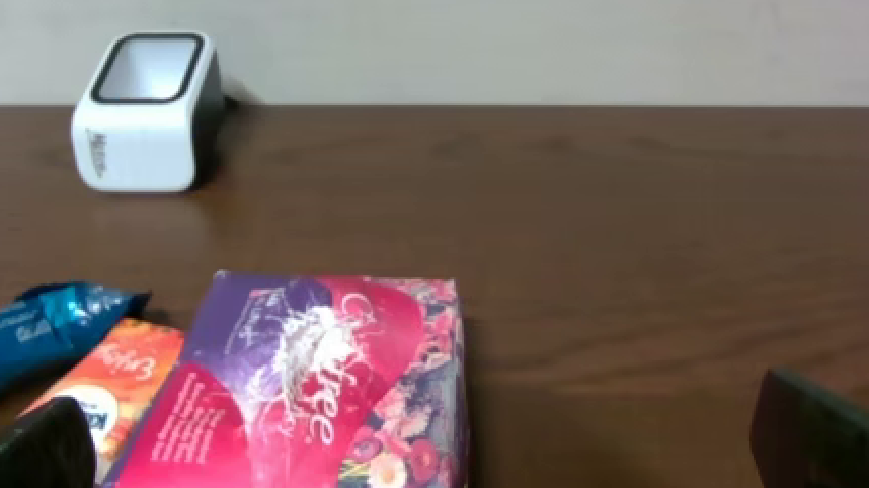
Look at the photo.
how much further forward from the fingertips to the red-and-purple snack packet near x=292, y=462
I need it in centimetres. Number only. 9.1
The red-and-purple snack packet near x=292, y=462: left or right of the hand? left
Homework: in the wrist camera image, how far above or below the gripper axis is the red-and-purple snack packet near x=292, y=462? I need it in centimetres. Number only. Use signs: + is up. -9.8
